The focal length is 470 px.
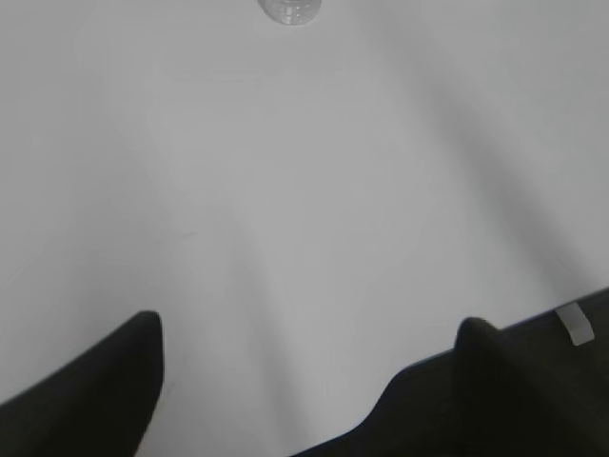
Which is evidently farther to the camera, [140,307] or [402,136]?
[402,136]

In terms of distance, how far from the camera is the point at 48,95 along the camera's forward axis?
0.442 metres

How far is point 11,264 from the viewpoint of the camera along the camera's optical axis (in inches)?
13.86

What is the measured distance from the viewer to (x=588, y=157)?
0.435 m

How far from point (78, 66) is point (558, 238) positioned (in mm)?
468

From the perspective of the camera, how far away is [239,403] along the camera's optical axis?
1.013 ft

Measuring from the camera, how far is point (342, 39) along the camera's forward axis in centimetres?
50.6

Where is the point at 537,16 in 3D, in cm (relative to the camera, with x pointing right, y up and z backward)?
(26.8, 22.6, -54.4)

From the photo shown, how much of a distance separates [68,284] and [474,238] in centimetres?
31.6

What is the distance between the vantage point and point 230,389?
0.313 m

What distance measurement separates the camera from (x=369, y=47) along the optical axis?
1.647 ft

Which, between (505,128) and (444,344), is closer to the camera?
(444,344)

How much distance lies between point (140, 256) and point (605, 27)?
0.562m

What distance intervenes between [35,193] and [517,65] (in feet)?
1.571

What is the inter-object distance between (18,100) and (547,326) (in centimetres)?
48.9

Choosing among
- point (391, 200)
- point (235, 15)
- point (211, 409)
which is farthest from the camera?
point (235, 15)

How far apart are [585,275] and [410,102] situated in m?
0.216

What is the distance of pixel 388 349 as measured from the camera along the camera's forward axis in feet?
1.089

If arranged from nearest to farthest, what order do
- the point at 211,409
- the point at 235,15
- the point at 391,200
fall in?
the point at 211,409 → the point at 391,200 → the point at 235,15

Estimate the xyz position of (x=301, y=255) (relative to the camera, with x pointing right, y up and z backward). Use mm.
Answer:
(-3, -34, -368)

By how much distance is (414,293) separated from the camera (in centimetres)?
35.5

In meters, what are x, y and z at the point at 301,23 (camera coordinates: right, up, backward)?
(-0.004, 0.208, -0.517)
